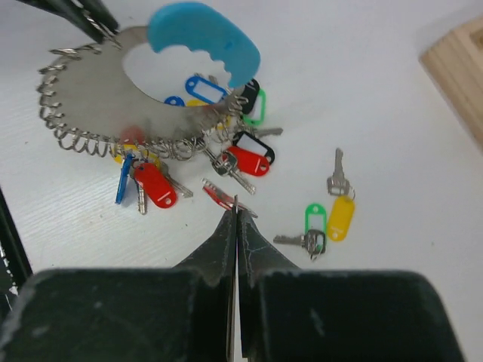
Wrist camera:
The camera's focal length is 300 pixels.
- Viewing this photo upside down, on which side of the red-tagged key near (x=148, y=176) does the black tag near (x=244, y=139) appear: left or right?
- Left.
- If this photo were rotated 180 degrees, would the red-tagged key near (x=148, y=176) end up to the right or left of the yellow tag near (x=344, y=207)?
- Right.
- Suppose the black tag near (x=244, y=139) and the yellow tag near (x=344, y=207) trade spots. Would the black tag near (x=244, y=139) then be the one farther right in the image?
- Yes.
